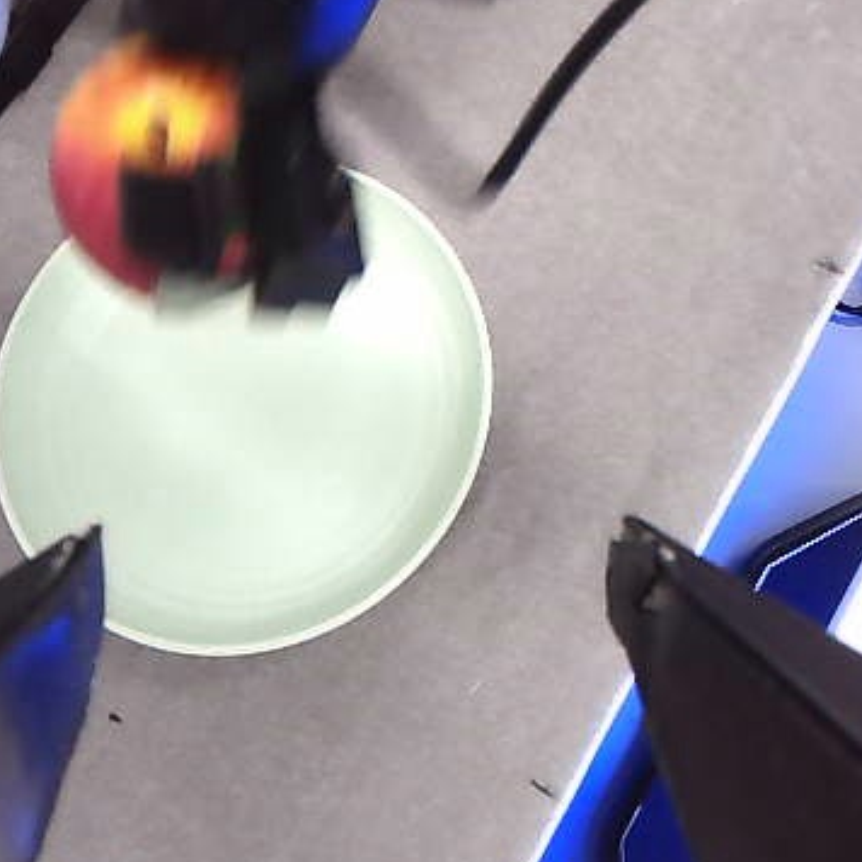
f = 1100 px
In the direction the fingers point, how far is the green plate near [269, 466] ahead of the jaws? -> 26.8 centimetres forward.
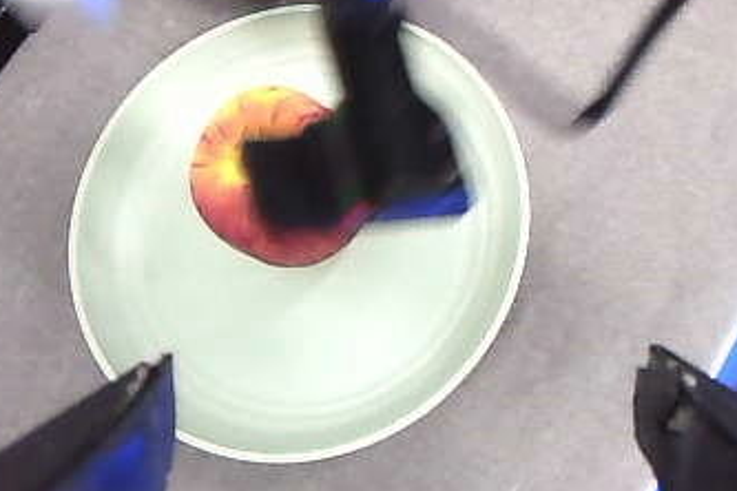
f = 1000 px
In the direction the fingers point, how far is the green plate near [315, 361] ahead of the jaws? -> 25.1 centimetres forward.
